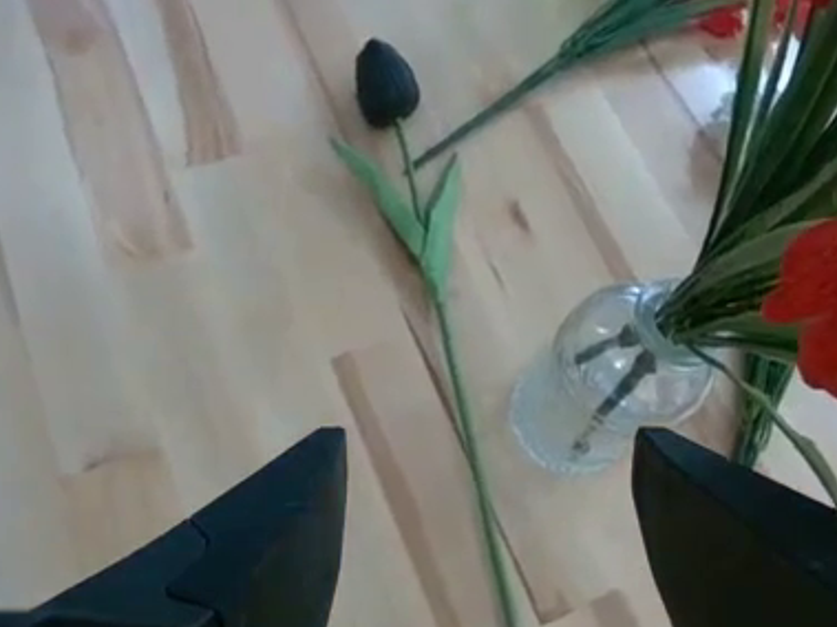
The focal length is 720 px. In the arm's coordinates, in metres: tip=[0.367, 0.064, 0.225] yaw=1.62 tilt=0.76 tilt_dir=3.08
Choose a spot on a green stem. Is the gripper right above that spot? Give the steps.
Green stem: pixel (491, 524)
Spot straight below the gripper: (412, 581)
Error right in the picture ≈ 0.037 m
Error up in the picture ≈ 0.026 m
Picture right, in the arm's axes = (cos(yaw), sin(yaw)) = (cos(1.62), sin(1.62)) = (-0.049, 0.999)
Picture up, in the arm's axes = (-sin(yaw), cos(yaw)) = (-0.999, -0.049)
Move = error right * picture right + error up * picture up = 0.037 * (-0.049, 0.999) + 0.026 * (-0.999, -0.049) = (-0.028, 0.036) m
Target = tip + move = (0.367, 0.064) + (-0.028, 0.036) = (0.339, 0.100) m
Distance to move = sqrt((-0.028)^2 + 0.036^2) = 0.046 m
Lined up (within 0.02 m)? 0.046 >= 0.02, so no
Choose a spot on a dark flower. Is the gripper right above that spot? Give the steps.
Dark flower: pixel (387, 87)
Spot straight below the gripper: (412, 581)
Error right in the picture ≈ -0.020 m
Error up in the picture ≈ 0.254 m
Picture right, in the arm's axes = (cos(yaw), sin(yaw)) = (cos(1.62), sin(1.62)) = (-0.049, 0.999)
Picture up, in the arm's axes = (-sin(yaw), cos(yaw)) = (-0.999, -0.049)
Move = error right * picture right + error up * picture up = -0.020 * (-0.049, 0.999) + 0.254 * (-0.999, -0.049) = (-0.253, -0.032) m
Target = tip + move = (0.367, 0.064) + (-0.253, -0.032) = (0.114, 0.032) m
Distance to move = sqrt((-0.253)^2 + (-0.032)^2) = 0.255 m
Lined up (within 0.02 m)? 0.255 >= 0.02, so no
